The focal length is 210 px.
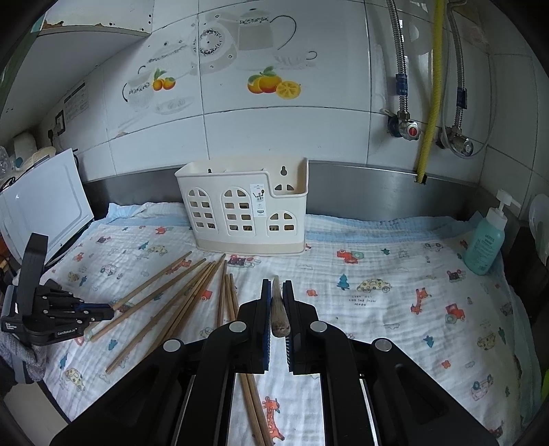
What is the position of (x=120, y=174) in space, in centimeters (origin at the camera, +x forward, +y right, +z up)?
(46.0, -42.9, 16.4)

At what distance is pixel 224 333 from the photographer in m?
0.068

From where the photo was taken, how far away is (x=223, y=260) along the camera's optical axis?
0.330 m

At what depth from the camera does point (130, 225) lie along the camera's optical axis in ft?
1.446

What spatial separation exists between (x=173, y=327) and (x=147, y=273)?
13.2cm

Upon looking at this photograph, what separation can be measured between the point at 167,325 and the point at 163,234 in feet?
0.751

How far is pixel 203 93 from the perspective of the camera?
0.339 m

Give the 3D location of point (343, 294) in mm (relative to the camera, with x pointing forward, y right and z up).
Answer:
(264, 93, -81)

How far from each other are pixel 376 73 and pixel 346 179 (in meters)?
0.224

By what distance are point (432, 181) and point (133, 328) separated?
58.4cm

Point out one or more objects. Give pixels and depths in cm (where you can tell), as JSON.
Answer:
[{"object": "steel backsplash", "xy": [377, 185], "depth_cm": 37.0}, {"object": "cream utensil holder", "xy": [247, 213], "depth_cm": 29.7}, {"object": "teal soap pump bottle", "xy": [486, 240]}, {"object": "white panel", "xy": [45, 206]}]

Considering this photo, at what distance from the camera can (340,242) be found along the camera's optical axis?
35.8 cm

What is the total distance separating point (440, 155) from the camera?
322 mm

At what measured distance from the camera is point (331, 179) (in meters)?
0.382

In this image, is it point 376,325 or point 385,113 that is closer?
point 376,325

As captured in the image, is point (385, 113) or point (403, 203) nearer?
point (385, 113)

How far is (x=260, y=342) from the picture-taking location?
6.7 cm

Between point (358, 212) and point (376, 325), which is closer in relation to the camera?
point (376, 325)
